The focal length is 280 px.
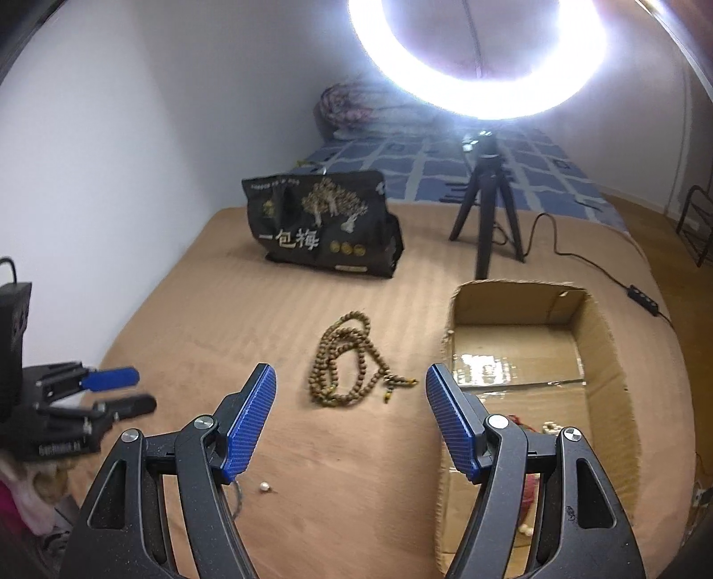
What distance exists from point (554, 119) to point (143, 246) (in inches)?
69.03

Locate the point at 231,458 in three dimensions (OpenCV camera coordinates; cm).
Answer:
(-3.5, 4.7, 6.4)

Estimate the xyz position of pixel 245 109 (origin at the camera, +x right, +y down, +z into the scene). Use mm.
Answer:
(-306, -537, 613)

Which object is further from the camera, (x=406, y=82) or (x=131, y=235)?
(x=131, y=235)

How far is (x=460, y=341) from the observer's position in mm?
271

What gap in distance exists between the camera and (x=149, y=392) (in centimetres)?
29.8

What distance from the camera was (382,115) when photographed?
86.4 centimetres

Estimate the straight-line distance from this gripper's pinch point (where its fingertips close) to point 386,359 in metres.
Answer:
0.162

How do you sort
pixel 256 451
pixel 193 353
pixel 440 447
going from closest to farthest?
pixel 440 447 → pixel 256 451 → pixel 193 353

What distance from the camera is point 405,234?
43.3 centimetres

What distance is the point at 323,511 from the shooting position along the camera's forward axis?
18.3 cm

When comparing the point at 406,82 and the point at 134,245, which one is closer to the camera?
the point at 406,82

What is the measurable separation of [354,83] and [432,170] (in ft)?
1.711

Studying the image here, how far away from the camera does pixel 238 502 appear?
194 mm

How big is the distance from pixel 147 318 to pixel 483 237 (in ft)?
1.847

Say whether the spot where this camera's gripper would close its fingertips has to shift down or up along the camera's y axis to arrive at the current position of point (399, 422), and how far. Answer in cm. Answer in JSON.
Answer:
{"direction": "down", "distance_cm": 8.1}

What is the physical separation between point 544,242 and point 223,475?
48.7 cm

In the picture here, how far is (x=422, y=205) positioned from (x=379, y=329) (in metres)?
0.294

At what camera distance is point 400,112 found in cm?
84.2

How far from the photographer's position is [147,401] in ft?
0.497

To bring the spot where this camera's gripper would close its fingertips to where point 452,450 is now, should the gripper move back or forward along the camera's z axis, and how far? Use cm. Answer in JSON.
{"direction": "back", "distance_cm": 5.3}

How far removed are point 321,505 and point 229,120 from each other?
822mm

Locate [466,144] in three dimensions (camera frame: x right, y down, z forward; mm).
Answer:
(129, -169, 254)

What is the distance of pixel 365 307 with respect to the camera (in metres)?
0.342

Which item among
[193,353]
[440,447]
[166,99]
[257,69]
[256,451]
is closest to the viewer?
[440,447]

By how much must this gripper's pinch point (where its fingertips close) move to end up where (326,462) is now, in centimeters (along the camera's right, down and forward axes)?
(-2.4, 11.5, 8.8)

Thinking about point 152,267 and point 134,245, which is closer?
point 134,245
